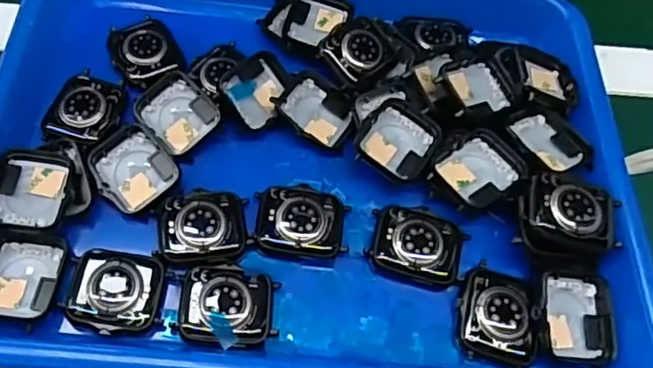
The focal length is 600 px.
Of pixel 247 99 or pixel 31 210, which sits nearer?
pixel 31 210

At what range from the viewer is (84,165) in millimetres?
290

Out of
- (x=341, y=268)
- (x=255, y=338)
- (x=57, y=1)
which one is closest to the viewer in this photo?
(x=255, y=338)

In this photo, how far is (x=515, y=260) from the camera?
32.0 cm

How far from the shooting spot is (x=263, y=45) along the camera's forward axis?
1.149 feet

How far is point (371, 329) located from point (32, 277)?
0.162m

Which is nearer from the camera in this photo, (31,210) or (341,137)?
(31,210)

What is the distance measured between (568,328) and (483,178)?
8.1 centimetres

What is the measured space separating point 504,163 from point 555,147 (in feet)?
0.120

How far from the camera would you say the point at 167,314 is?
281 mm

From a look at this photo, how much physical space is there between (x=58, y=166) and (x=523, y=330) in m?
0.237

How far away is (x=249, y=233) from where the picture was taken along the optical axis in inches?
11.59

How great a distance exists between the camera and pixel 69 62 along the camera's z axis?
0.338 m

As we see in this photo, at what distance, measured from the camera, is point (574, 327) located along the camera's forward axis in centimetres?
30.4

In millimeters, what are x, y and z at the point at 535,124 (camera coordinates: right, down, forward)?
(115, -34, 347)

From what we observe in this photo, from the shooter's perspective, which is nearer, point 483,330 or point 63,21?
point 483,330

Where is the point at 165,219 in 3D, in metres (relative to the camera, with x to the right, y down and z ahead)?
(-0.079, 0.017, 0.287)

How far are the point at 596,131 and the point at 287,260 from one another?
0.596ft

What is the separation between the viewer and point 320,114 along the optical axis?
13.24 inches

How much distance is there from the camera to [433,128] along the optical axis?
1.076ft

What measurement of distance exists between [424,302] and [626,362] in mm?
91

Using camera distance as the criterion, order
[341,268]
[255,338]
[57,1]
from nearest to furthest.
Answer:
[255,338] < [341,268] < [57,1]

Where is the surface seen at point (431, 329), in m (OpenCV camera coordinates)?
(0.048, 0.068, 0.294)
